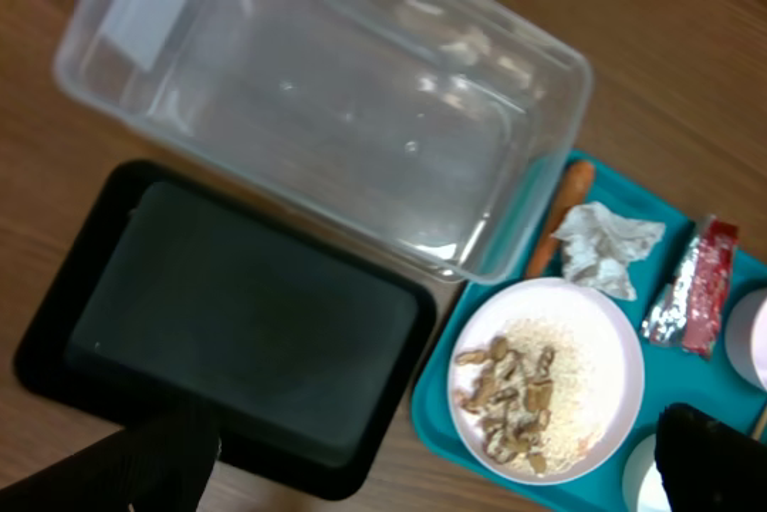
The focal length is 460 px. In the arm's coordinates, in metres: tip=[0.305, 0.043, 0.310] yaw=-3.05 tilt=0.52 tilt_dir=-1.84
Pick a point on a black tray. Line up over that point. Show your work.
Black tray: at (151, 347)
Where the gripper would land: (365, 303)
Gap right in the picture ~ -0.171 m
Gap up in the picture ~ -0.036 m
Picture right, in the arm's axes = (cos(yaw), sin(yaw)) = (cos(-3.05), sin(-3.05)) = (-0.996, -0.091)
Picture up, in the arm's axes = (-sin(yaw), cos(yaw)) = (0.091, -0.996)
Move = gap right * picture right + gap up * picture up = -0.171 * (-0.996, -0.091) + (-0.036) * (0.091, -0.996) = (0.167, 0.051) m
Target = tip + move = (0.305, 0.043) + (0.167, 0.051) = (0.472, 0.094) m
Distance to move = sqrt(0.167**2 + 0.051**2) = 0.175 m
Lined up before moving (within 0.02 m)? 0.175 >= 0.02, so no
